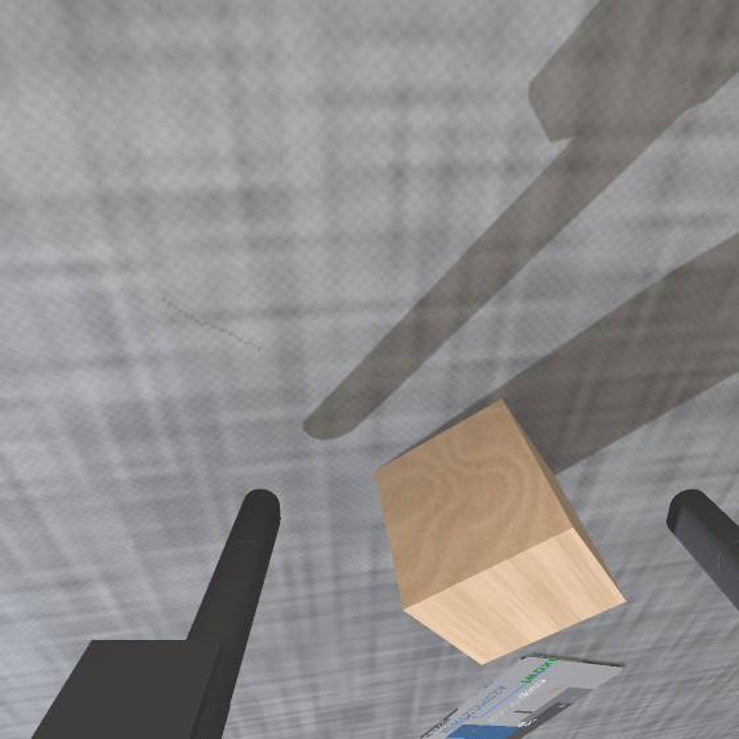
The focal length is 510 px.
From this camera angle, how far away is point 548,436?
11.9 centimetres

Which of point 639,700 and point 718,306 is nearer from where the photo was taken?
point 718,306

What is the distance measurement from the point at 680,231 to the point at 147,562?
13.5 cm

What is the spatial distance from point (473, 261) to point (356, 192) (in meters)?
0.024

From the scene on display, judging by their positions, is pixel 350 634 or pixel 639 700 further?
pixel 639 700

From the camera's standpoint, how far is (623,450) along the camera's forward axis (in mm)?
126

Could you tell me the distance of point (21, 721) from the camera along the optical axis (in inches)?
6.37

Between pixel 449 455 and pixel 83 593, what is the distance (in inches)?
3.85

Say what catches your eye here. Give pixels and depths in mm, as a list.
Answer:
- cube (488,539): 91 mm
- card (523,698): 211 mm

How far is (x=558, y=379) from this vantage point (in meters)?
0.109

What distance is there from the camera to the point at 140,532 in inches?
4.64

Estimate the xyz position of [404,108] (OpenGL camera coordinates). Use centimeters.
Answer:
(0.5, 3.7, -7.3)

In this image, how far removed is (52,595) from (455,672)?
13.8cm

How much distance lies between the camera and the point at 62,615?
13.2 cm

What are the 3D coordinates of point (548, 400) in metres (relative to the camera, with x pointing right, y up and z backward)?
(0.039, -0.007, -0.112)

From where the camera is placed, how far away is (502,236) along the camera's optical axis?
0.087 m

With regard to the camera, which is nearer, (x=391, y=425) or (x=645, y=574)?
(x=391, y=425)

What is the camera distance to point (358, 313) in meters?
0.092
